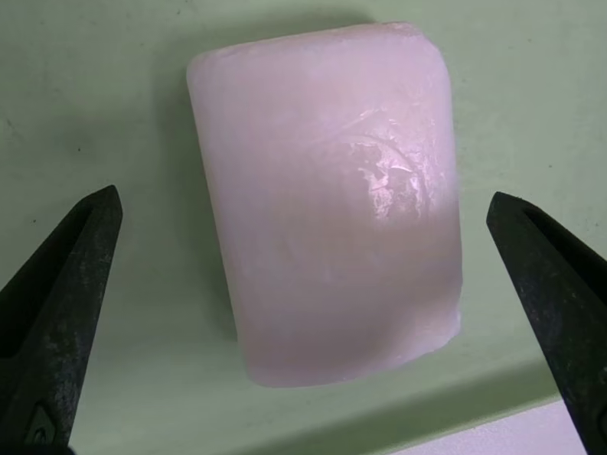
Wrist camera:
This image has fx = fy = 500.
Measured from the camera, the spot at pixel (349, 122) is 4 in away.
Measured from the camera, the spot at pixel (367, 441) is 6 in away.
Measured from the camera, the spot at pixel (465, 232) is 6 in away.
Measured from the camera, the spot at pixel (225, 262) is 5 in away.
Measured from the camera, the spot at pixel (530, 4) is 6 in away.
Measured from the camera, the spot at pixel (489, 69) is 6 in away.
